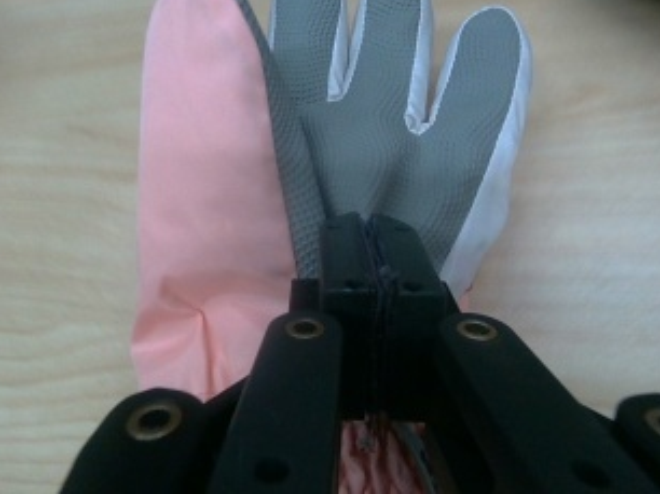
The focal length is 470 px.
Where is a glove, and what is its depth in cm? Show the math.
Position in the image: (292, 136)
Endpoints: (141, 181), (505, 195)
Span in pixels = √((505 - 141)² + (195 - 181)²) = 364 px
Actual span ≈ 9.7 cm
Depth = focal length × actual span / span in pixels = 470 × 9.7 / 364 = 12.5 cm
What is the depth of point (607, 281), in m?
0.137
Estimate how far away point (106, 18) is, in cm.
25.5
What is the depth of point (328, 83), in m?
0.144
